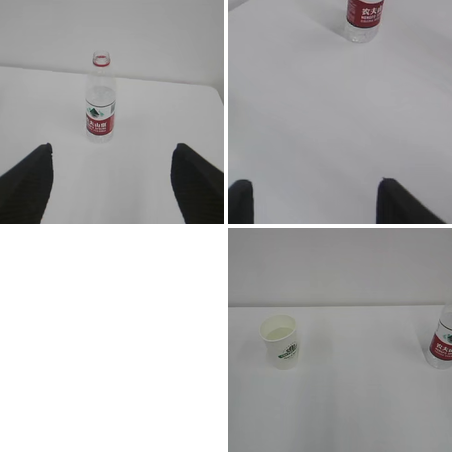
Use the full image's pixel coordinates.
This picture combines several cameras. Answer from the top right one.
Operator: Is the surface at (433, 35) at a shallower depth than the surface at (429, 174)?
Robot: no
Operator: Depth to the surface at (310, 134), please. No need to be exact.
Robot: In this image, the depth of the surface at (310, 134) is roughly 50 centimetres.
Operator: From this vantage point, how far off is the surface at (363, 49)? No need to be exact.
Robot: The distance from the camera to the surface at (363, 49) is 63 centimetres.
